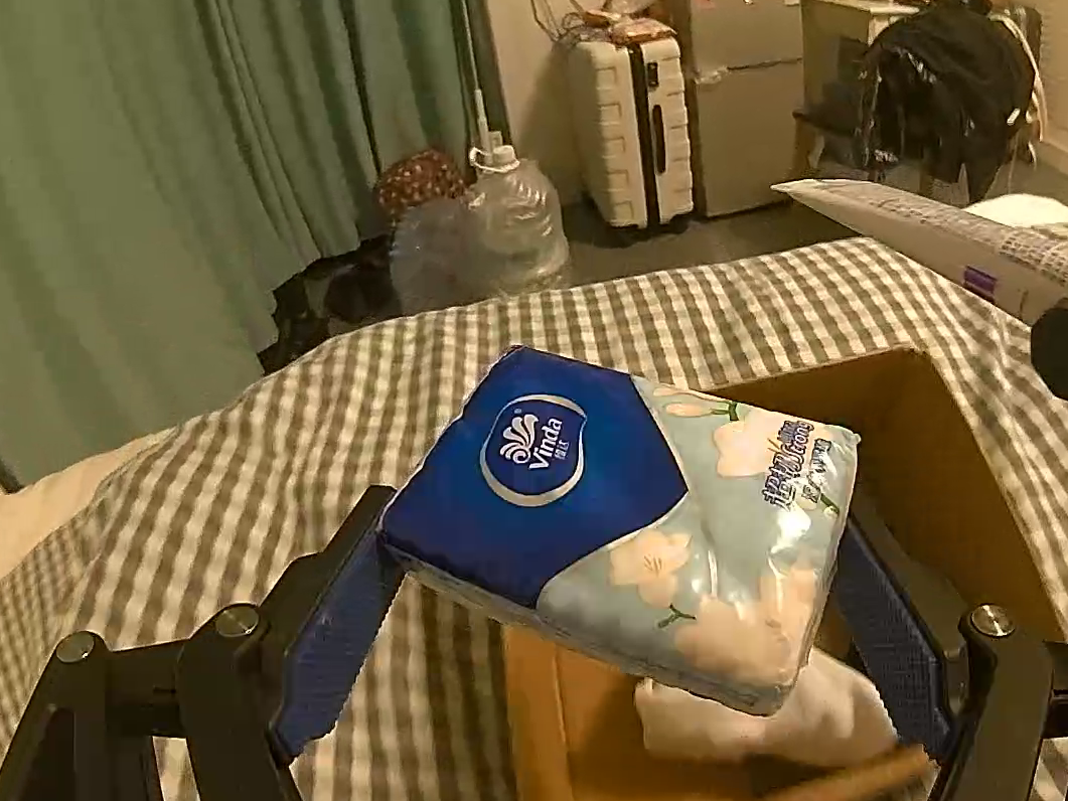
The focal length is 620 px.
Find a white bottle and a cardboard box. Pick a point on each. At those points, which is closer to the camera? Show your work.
White bottle: pixel (521, 245), depth ≈ 154.7 cm
Cardboard box: pixel (594, 789), depth ≈ 23.3 cm
Comparison: 23.3 < 154.7
Closer: cardboard box
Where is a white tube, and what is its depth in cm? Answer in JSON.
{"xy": [1025, 272], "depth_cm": 8.3}
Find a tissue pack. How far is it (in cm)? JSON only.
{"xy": [655, 525], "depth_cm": 8.7}
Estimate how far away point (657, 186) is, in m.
1.829
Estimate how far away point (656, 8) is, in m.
1.708
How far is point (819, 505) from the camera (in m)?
0.087
